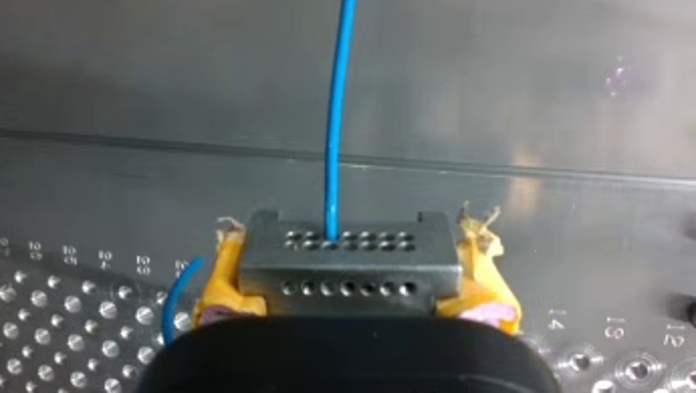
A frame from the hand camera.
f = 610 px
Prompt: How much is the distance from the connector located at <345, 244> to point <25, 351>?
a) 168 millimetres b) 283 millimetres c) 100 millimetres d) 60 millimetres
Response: b

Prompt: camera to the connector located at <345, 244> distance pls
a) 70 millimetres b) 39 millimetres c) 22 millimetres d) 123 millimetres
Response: d

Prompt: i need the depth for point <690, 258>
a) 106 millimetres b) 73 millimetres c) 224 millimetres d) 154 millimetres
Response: c

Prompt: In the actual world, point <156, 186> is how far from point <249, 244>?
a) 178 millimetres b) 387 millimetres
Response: a

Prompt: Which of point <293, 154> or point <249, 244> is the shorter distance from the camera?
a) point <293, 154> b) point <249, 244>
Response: b

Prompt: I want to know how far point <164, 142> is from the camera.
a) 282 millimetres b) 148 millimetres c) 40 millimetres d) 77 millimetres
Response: a

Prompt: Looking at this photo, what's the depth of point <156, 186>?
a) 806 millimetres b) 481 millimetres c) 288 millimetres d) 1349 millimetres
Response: c

